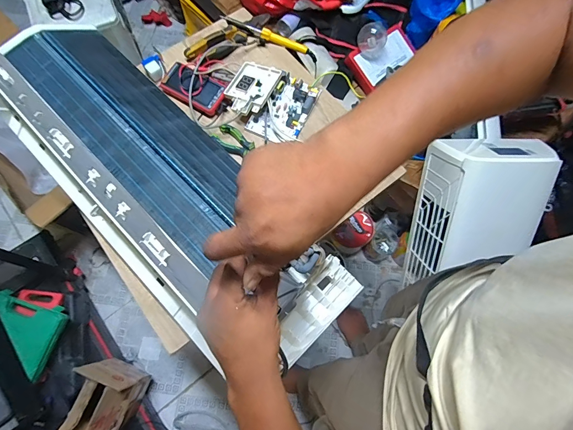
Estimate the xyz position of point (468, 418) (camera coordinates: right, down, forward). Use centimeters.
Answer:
(16.4, 18.4, 30.8)

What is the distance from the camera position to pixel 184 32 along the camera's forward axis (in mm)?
1773

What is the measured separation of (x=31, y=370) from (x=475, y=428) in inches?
46.19

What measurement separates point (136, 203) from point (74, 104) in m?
0.23

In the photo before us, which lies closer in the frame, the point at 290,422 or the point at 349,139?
the point at 349,139

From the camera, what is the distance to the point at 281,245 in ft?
0.89

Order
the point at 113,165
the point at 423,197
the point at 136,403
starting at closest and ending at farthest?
the point at 113,165 → the point at 423,197 → the point at 136,403

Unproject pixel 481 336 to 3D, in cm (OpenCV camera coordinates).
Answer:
(18.4, 11.5, 32.4)

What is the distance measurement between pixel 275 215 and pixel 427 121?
0.462ft

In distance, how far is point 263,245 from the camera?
0.27m

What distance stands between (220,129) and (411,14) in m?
0.92

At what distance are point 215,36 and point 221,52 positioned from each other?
0.04m

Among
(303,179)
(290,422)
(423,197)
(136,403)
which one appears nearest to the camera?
(303,179)

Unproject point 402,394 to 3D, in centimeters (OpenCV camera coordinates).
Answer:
(16.1, 25.1, 47.4)

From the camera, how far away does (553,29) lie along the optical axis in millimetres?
257

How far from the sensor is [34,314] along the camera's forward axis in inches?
40.75

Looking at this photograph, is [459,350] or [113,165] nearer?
[459,350]

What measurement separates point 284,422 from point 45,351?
101.7cm

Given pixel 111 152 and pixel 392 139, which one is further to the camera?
pixel 111 152

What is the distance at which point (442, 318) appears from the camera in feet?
1.38

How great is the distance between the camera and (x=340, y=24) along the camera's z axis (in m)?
1.23

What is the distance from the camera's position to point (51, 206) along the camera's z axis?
1.13 m

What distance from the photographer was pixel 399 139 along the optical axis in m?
0.27
